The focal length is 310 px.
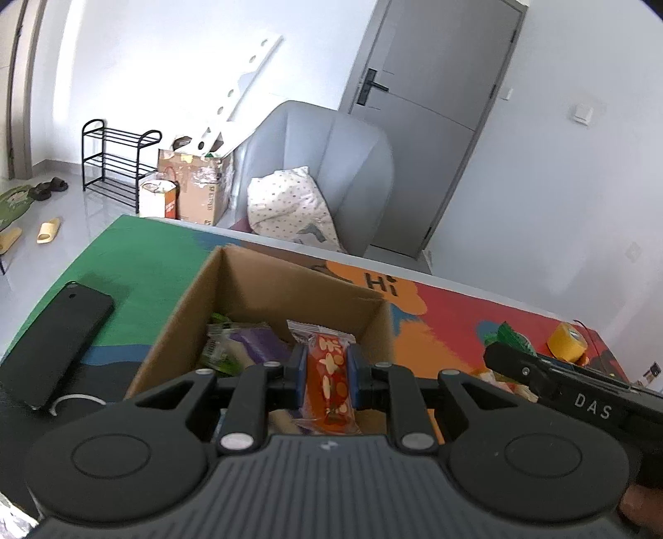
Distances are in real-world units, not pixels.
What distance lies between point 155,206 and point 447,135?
174.9cm

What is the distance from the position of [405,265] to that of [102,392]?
2010 mm

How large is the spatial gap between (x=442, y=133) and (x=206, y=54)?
1515 millimetres

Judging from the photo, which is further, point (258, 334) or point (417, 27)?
point (417, 27)

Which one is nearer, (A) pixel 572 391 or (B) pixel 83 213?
(A) pixel 572 391

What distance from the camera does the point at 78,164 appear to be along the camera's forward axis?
169.9 cm

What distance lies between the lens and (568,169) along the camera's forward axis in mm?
895

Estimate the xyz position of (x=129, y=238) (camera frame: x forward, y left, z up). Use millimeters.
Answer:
(373, 284, 57)

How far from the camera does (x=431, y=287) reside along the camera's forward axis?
1.680 ft

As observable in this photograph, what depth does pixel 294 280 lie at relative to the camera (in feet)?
0.874

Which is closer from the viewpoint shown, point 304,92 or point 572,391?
point 572,391

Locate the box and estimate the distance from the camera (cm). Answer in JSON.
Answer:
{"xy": [265, 285], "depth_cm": 27.1}

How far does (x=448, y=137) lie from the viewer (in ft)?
5.476

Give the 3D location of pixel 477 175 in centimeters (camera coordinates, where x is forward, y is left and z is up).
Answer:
(161.2, -89.0, 60.9)

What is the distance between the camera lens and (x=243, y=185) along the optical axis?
0.867 meters

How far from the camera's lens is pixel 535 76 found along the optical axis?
107.8 centimetres

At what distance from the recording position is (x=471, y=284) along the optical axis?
1.474 metres

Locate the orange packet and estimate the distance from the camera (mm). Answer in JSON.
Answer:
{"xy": [330, 381], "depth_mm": 133}

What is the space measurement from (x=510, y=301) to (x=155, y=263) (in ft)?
2.137
